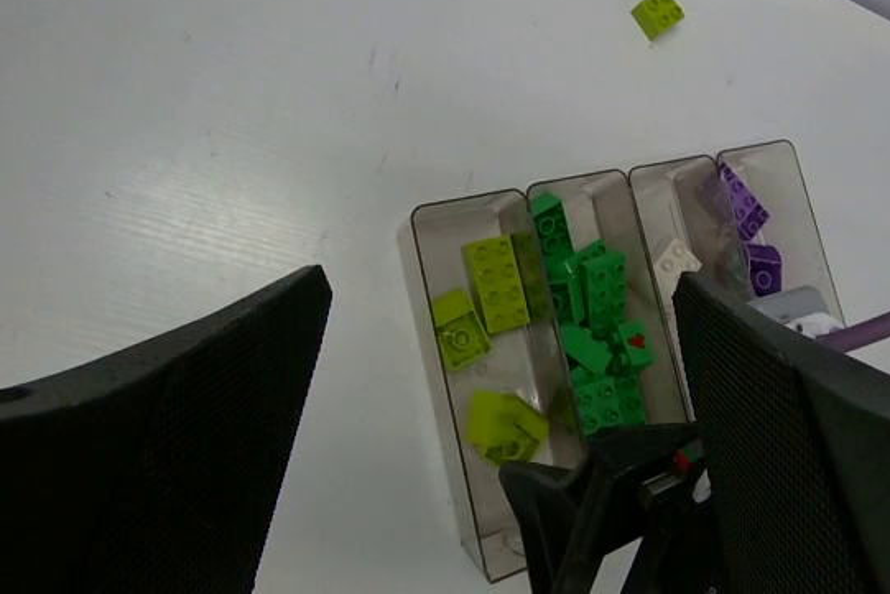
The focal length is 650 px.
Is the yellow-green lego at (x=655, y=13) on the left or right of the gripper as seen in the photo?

right

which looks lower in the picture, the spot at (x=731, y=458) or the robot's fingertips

the spot at (x=731, y=458)

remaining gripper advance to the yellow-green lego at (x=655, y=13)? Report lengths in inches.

about 15.2 inches

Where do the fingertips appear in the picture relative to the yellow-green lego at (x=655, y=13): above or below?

below

